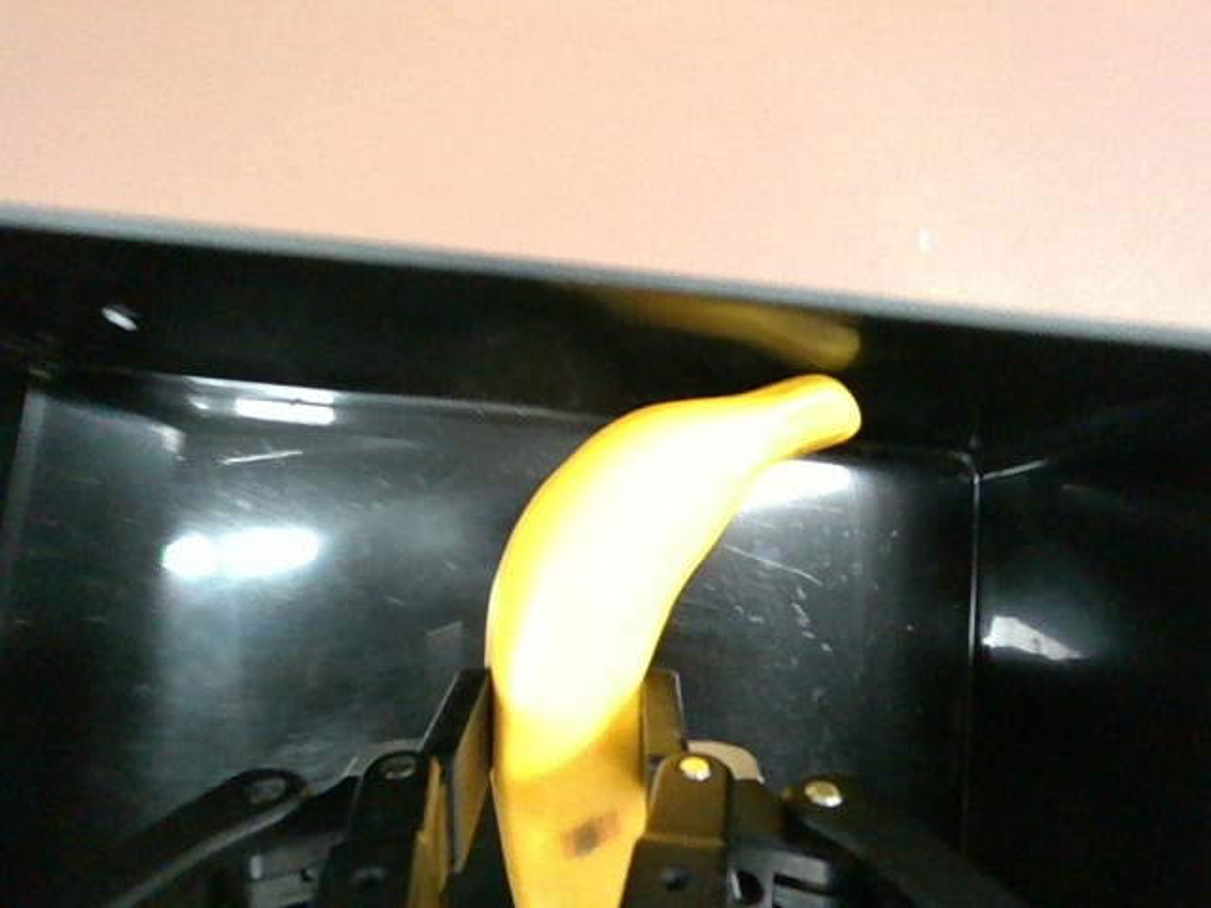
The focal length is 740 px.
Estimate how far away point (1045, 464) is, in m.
0.21
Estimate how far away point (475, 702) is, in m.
0.15
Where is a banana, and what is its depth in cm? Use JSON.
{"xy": [615, 530], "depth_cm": 15.1}
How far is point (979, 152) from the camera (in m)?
0.25
